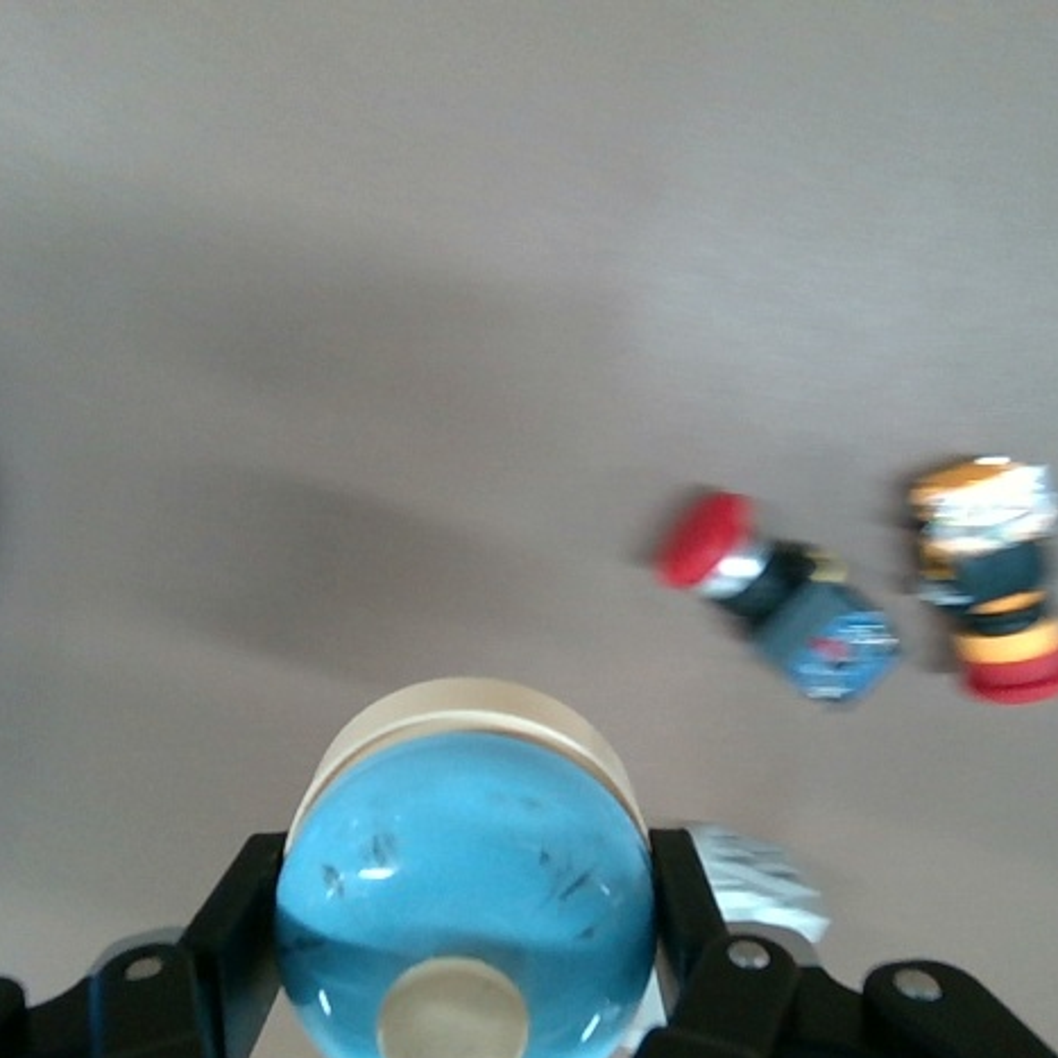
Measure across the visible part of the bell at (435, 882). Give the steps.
Physical span ~ 5.4 cm
Edge pixels: (279, 882), (651, 882)
Apparent span = 651 - 279 = 372 px
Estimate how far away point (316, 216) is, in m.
0.285
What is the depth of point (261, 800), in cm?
34.5
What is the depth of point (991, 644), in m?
0.288
